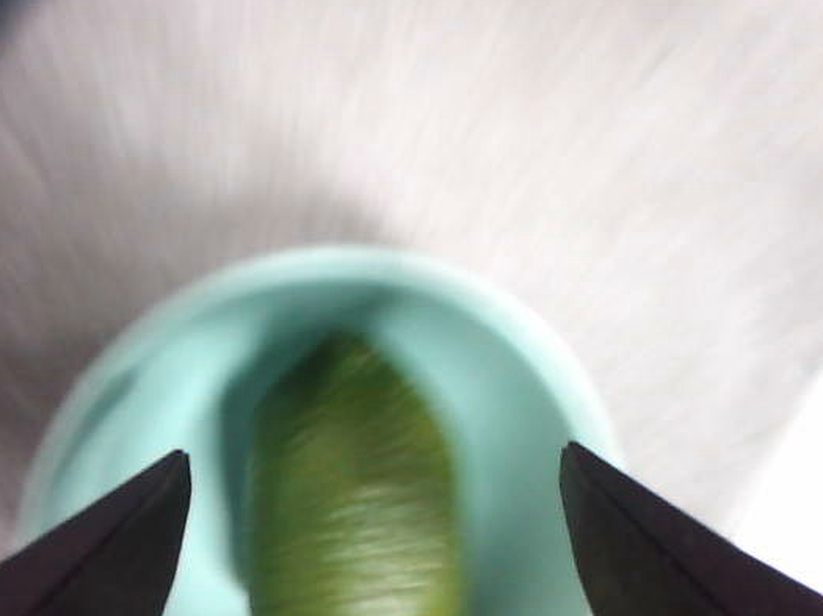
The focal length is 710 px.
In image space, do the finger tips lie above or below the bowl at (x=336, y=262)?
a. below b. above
a

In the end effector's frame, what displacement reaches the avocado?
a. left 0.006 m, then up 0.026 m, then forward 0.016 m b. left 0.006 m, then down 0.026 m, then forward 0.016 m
b

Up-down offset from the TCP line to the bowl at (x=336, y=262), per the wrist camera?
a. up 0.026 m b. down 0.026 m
a

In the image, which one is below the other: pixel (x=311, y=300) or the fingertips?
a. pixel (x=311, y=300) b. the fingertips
b

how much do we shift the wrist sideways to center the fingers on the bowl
Left 0.010 m.

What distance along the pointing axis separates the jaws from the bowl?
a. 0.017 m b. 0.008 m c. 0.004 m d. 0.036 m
d

